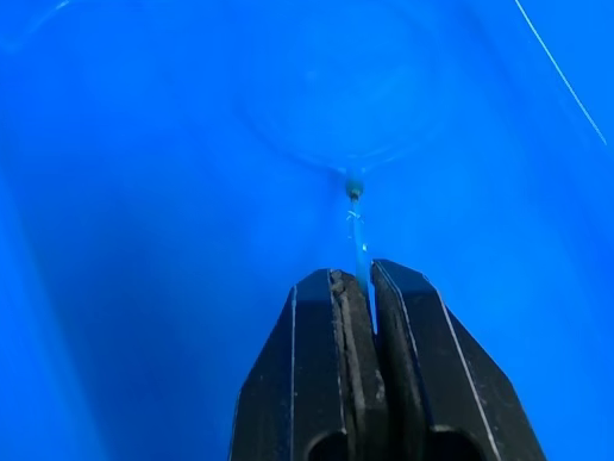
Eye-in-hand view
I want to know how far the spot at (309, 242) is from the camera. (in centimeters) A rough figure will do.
~13 centimeters.

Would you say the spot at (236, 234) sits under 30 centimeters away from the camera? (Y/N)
Y.

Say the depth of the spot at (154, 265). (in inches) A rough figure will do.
~5 inches.

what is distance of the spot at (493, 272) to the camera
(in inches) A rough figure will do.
~6 inches.

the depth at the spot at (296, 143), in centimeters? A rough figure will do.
~14 centimeters.

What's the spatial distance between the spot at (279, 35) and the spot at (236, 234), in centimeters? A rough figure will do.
~7 centimeters.

